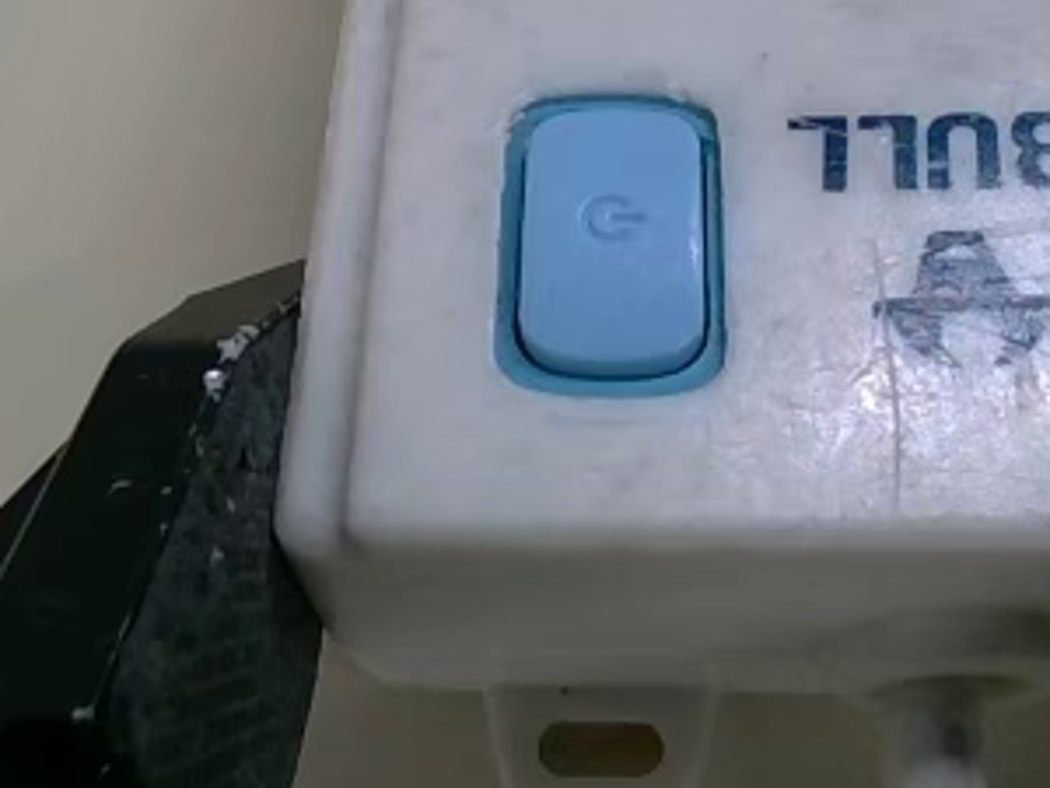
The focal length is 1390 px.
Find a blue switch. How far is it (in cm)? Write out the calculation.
Position in the image: (614, 243)
Edge pixels: (505, 243), (719, 243)
Apparent size = 719 − 505 = 214 px
Actual size ≈ 1.2 cm
Depth = focal length × actual size ÷ apparent size = 1390 × 1.2 ÷ 214 = 7.8 cm
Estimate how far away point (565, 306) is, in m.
0.077
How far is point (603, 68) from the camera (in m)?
0.085
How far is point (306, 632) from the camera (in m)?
0.079
